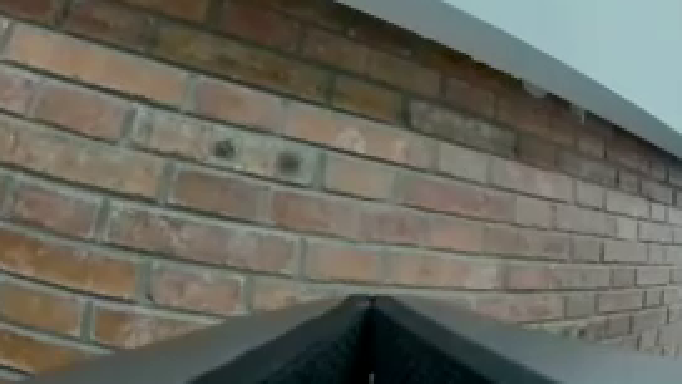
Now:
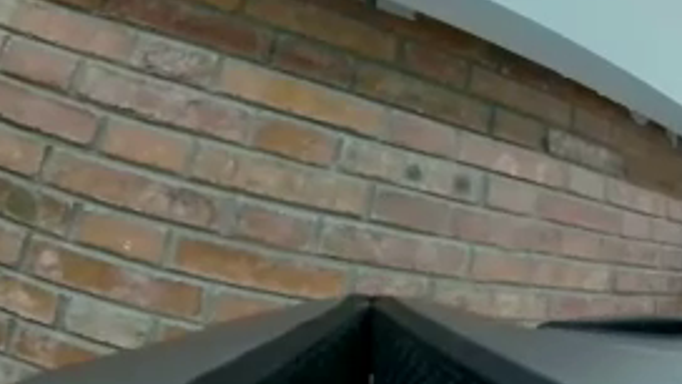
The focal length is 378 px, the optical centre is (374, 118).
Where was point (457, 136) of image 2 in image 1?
[285, 107]
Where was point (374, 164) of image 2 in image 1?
[174, 138]
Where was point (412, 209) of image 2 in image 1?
[223, 193]
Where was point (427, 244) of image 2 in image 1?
[243, 234]
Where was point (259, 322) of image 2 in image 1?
on the gripper
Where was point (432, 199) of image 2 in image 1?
[246, 179]
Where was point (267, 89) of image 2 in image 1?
[55, 55]
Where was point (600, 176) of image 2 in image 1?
[482, 156]
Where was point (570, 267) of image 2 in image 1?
[443, 261]
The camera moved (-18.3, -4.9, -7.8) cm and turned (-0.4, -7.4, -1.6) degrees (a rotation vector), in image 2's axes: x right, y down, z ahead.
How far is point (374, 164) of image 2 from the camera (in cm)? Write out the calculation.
Match in image 1: (174, 138)
Lens distortion: too large to triangulate
Depth by eye ≈ 52.6 cm
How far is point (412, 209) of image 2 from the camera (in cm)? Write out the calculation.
Match in image 1: (223, 193)
Lens distortion: too large to triangulate
Depth by eye ≈ 53.2 cm
